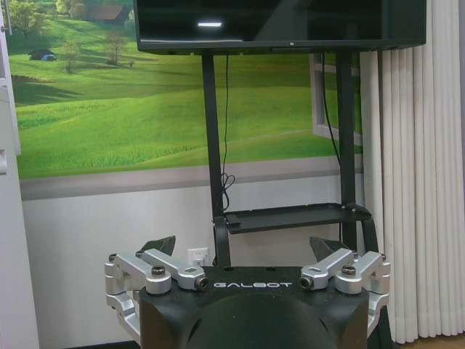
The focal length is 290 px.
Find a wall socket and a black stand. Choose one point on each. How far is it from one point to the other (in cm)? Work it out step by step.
Wall socket: at (197, 256), depth: about 118.2 cm
Black stand: at (347, 214), depth: about 99.8 cm
Gap in the image plane: about 58.1 cm
Depth gap = 118.2 - 99.8 = 18.4 cm
Total distance = sqrt(gap in the image plane^2 + depth gap^2) = sqrt(58.1^2 + 18.4^2) = 60.9 cm
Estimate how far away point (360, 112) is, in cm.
117.9
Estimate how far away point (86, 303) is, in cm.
116.9
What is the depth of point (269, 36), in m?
0.902
